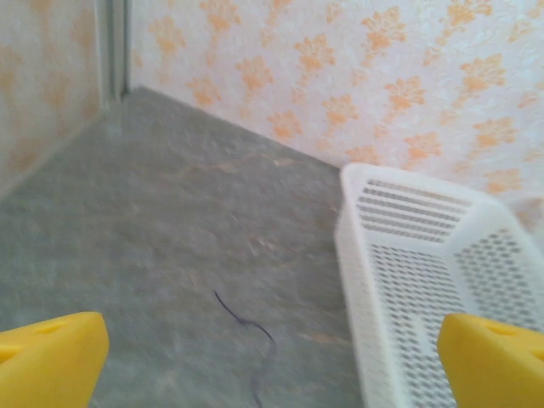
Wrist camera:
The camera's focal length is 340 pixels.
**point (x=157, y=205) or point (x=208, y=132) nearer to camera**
point (x=157, y=205)

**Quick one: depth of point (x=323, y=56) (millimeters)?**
467 millimetres

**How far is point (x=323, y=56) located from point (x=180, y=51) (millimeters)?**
217 millimetres

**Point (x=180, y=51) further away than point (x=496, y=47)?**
yes

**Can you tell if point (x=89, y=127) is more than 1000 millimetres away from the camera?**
no

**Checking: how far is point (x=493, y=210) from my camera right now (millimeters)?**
462 millimetres

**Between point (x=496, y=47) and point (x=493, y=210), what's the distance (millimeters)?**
212 millimetres

